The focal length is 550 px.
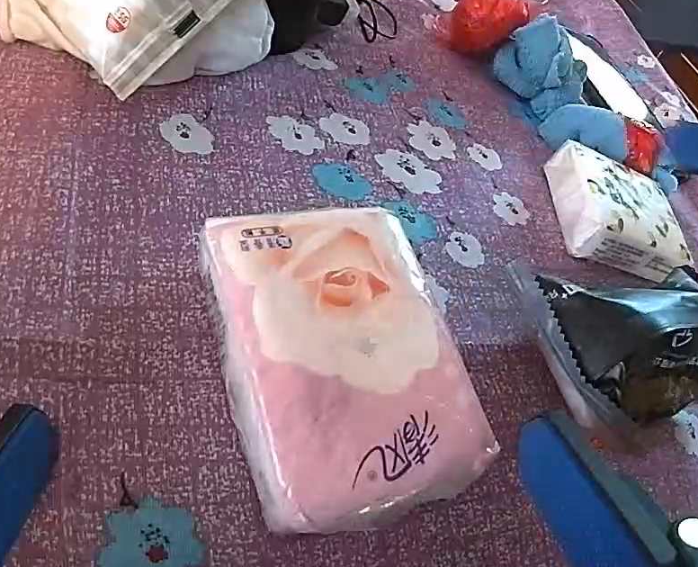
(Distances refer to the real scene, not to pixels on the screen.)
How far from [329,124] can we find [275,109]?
2.2 centimetres

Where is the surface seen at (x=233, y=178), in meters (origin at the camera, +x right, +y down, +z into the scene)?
(-0.036, -0.033, 0.170)

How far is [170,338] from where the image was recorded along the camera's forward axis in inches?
5.21

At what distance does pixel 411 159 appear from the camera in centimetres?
21.5

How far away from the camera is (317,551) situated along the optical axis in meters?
0.12

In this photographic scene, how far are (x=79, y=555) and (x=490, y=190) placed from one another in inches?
7.81

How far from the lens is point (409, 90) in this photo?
24.4cm

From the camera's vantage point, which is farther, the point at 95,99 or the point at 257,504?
the point at 95,99

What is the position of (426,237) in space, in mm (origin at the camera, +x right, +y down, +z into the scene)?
(27, -16, 193)

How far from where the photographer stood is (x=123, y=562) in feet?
0.32

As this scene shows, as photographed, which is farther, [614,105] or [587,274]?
[614,105]

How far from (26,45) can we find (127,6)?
0.172 feet

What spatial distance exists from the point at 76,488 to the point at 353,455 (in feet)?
0.20

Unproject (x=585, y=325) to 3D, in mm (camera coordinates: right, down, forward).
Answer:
(74, 14, 163)

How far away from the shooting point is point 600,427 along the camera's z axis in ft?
0.58

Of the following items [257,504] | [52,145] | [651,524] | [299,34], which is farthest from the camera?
[299,34]

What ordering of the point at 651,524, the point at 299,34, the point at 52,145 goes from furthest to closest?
the point at 299,34, the point at 52,145, the point at 651,524

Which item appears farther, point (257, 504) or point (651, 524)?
point (257, 504)

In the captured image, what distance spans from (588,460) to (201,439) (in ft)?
0.28

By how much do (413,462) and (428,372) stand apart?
2.2 centimetres

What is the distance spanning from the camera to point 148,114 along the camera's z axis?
0.17 metres

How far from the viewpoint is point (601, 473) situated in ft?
0.29

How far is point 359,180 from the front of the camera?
0.19 metres
